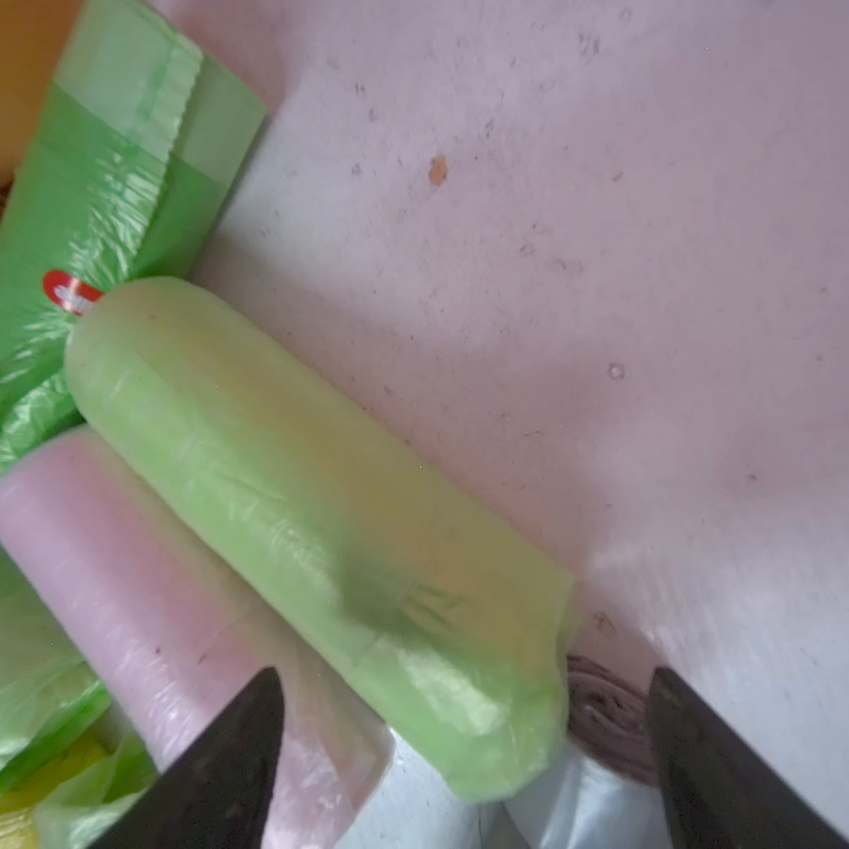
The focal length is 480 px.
If this photo were rotated a full 360 degrees, would the light green roll located at 413,588 end up to the left or right of the pink plastic roll located at 168,623? right
Loading items starting from the right side of the image, is the light green roll located at 413,588 loaded before or after the pink plastic roll located at 168,623? before
